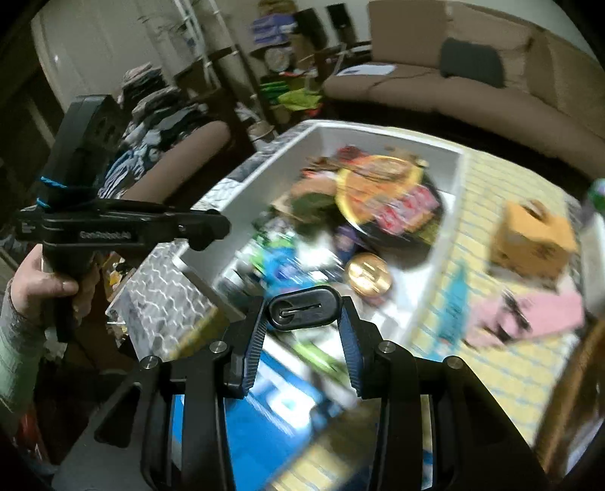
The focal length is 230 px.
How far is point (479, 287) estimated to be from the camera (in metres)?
0.26

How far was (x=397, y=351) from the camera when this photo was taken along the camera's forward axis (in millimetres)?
72

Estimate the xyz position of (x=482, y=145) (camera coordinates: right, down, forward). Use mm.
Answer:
(781, -422, 714)

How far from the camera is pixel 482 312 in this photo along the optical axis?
0.731ft

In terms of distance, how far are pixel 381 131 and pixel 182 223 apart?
1.243 feet

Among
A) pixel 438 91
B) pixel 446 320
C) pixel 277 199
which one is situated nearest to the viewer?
pixel 446 320

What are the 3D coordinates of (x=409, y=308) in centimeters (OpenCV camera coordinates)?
(14.5, 8.7, 27.9)

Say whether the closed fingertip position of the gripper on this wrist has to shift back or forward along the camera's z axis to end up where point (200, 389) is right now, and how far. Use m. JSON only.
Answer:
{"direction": "back", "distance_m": 0.076}

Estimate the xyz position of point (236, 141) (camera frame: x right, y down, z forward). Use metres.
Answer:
(-0.330, -0.521, 1.088)

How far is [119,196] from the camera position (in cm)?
82.2

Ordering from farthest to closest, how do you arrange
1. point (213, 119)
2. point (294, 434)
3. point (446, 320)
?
point (213, 119) → point (446, 320) → point (294, 434)

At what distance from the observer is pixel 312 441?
172 mm

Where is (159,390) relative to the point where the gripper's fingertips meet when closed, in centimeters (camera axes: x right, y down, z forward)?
(-4.5, 0.9, -7.8)

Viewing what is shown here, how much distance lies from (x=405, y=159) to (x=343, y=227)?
173mm

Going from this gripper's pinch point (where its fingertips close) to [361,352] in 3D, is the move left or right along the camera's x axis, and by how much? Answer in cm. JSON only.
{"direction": "right", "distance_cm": 2.0}

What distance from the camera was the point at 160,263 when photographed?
496mm

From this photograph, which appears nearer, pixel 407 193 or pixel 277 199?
pixel 407 193

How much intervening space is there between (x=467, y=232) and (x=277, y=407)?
373 mm

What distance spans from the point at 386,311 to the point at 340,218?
0.457ft

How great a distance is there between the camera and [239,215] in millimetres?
392

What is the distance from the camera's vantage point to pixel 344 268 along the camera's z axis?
0.29 m

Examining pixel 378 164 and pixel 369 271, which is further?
pixel 378 164

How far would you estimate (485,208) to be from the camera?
329 millimetres

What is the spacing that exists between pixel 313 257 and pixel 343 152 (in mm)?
271

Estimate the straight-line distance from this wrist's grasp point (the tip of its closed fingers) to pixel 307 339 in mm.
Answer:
171

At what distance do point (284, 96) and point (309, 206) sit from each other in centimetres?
144.0
